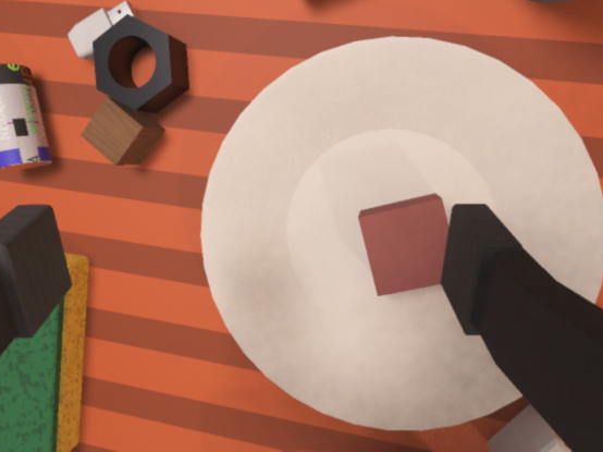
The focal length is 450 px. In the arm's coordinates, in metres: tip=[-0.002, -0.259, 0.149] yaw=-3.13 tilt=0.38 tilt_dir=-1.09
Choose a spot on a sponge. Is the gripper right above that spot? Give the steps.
Sponge: pixel (32, 383)
Where the gripper would land: (322, 196)
Offset right in the picture ≈ -0.147 m
Offset up in the picture ≈ -0.095 m
Picture right, in the arm's axes = (cos(yaw), sin(yaw)) = (cos(-3.13), sin(-3.13)) = (-1.000, -0.012)
Picture up, in the arm's axes = (-sin(yaw), cos(yaw)) = (0.012, -1.000)
Move = offset right * picture right + offset up * picture up = -0.147 * (-1.000, -0.012) + (-0.095) * (0.012, -1.000) = (0.146, 0.097) m
Target = tip + move = (-0.002, -0.259) + (0.146, 0.097) = (0.144, -0.162) m
Length of the move = sqrt(0.146^2 + 0.097^2) = 0.175 m
Lined up (within 0.02 m)? 0.175 >= 0.02, so no
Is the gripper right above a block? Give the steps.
Block: pixel (405, 243)
Where the gripper would land: (322, 196)
Offset right in the picture ≈ 0.038 m
Offset up in the picture ≈ -0.017 m
Picture right, in the arm's axes = (cos(yaw), sin(yaw)) = (cos(-3.13), sin(-3.13)) = (-1.000, -0.012)
Picture up, in the arm's axes = (-sin(yaw), cos(yaw)) = (0.012, -1.000)
Move = offset right * picture right + offset up * picture up = 0.038 * (-1.000, -0.012) + (-0.017) * (0.012, -1.000) = (-0.038, 0.017) m
Target = tip + move = (-0.002, -0.259) + (-0.038, 0.017) = (-0.040, -0.242) m
Length of the move = sqrt((-0.038)^2 + 0.017^2) = 0.042 m
Lined up (within 0.02 m)? 0.042 >= 0.02, so no
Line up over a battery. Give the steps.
Battery: pixel (11, 117)
Where the gripper would land: (322, 196)
Offset right in the picture ≈ -0.152 m
Offset up in the picture ≈ 0.039 m
Picture right, in the arm's axes = (cos(yaw), sin(yaw)) = (cos(-3.13), sin(-3.13)) = (-1.000, -0.012)
Picture up, in the arm's axes = (-sin(yaw), cos(yaw)) = (0.012, -1.000)
Move = offset right * picture right + offset up * picture up = -0.152 * (-1.000, -0.012) + 0.039 * (0.012, -1.000) = (0.152, -0.037) m
Target = tip + move = (-0.002, -0.259) + (0.152, -0.037) = (0.150, -0.296) m
Length of the move = sqrt(0.152^2 + (-0.037)^2) = 0.156 m
Lined up before moving (within 0.02 m)? 0.156 >= 0.02, so no
